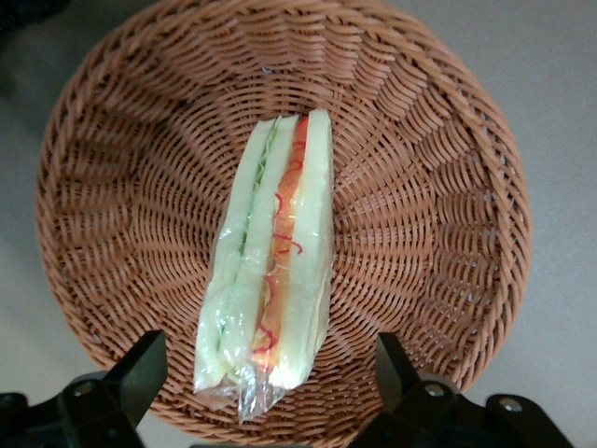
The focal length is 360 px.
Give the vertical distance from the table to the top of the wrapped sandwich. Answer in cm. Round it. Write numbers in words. Thirteen centimetres
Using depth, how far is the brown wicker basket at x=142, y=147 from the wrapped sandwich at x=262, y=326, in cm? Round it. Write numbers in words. Seventeen centimetres
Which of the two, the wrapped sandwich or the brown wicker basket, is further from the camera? The brown wicker basket
